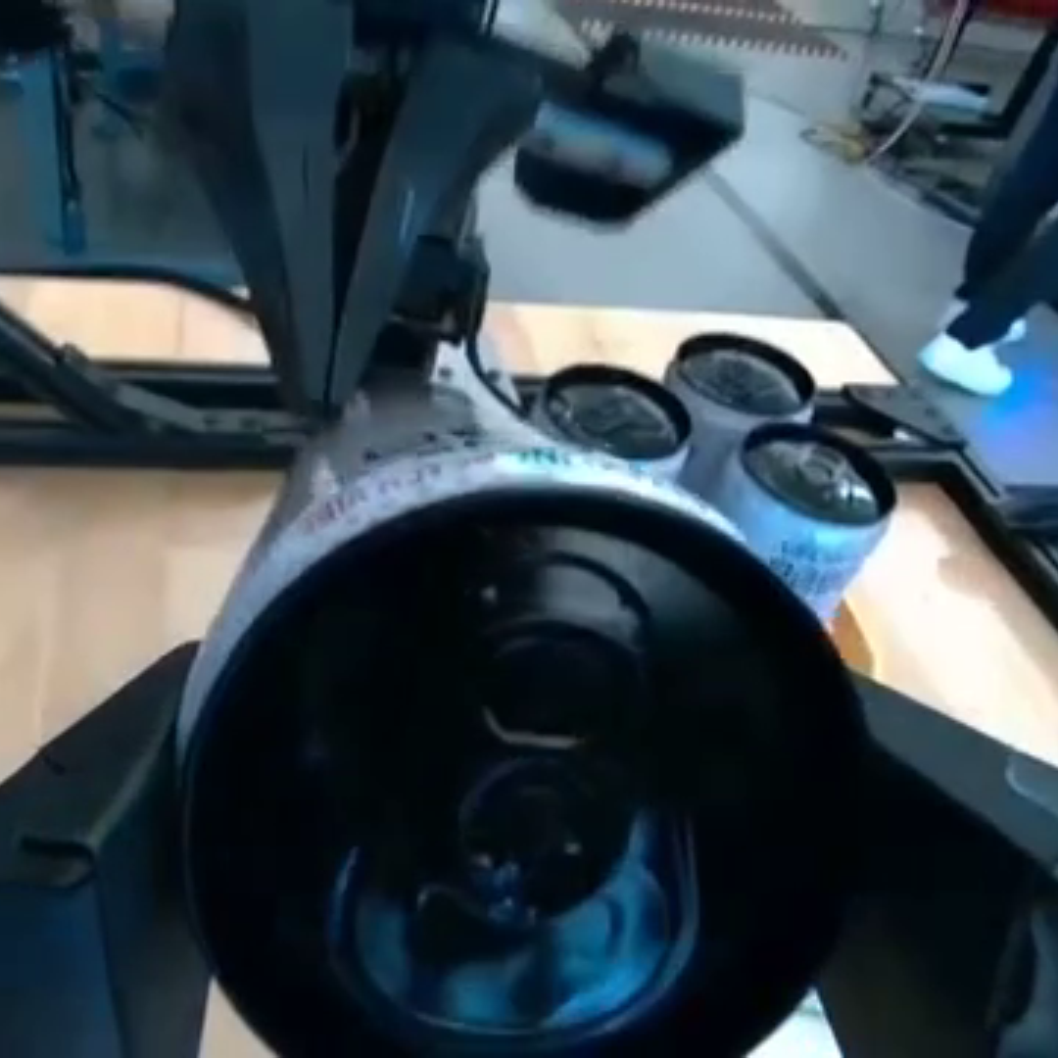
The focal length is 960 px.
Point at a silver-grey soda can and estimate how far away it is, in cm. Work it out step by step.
Position in the image: (806, 486)
Opposite edges: (731, 467), (869, 551)
Size in the image = √((869 − 731)² + (551 − 467)²) = 162 px
Actual size ≈ 5.4 cm
Depth = focal length × actual size ÷ size in the image = 960 × 5.4 ÷ 162 = 32.0 cm
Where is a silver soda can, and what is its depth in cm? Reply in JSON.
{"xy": [742, 383], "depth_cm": 36.3}
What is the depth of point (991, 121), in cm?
375.7
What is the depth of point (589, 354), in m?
0.671
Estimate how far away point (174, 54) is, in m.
0.196
